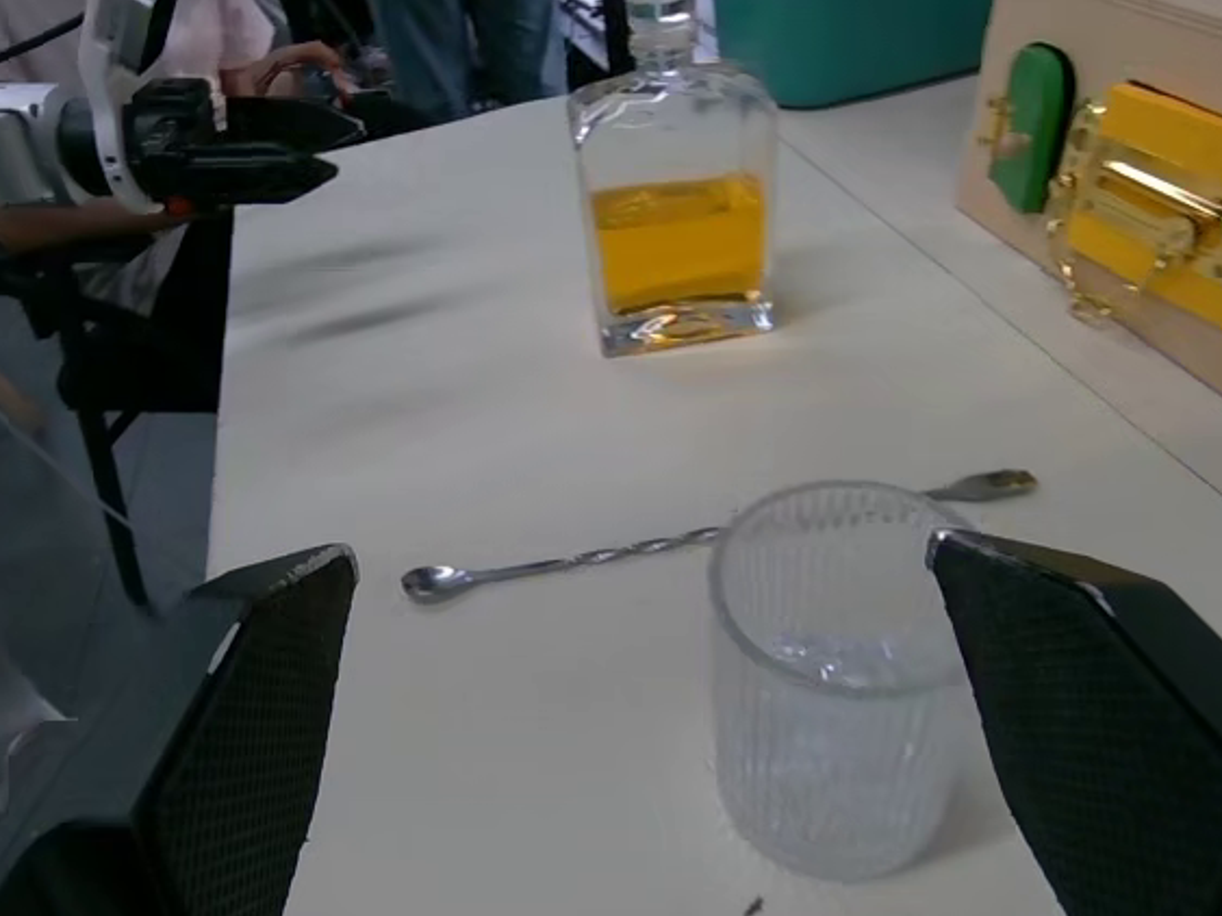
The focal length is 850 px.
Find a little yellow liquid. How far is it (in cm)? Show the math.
Position in the image: (678, 242)
Edge pixels: (600, 254), (762, 234)
Size in the image = √((762 − 600)² + (254 − 234)²) = 163 px
Physical size ≈ 7.8 cm
Distance from the camera = focal length × physical size ÷ size in the image = 850 × 7.8 ÷ 163 = 40.7 cm
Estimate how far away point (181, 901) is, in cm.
6.1
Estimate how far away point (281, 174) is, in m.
0.426
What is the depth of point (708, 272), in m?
0.414
